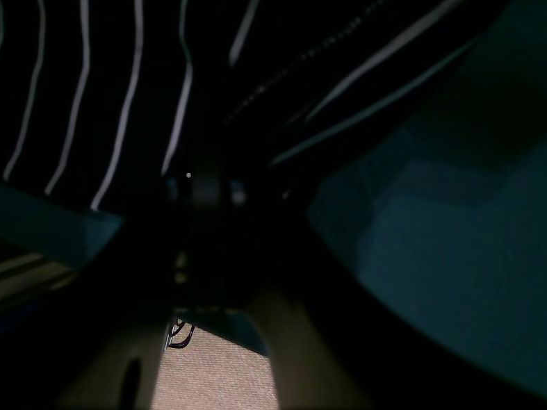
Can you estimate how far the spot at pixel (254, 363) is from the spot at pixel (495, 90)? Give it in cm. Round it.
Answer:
98 cm
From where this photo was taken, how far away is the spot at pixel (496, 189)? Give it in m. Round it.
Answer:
0.15 m
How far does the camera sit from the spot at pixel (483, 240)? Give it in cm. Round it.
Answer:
15 cm
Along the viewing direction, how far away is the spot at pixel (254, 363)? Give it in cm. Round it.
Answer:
101 cm
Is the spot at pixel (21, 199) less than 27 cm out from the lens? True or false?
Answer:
true
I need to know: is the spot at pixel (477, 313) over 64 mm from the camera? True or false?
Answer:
true
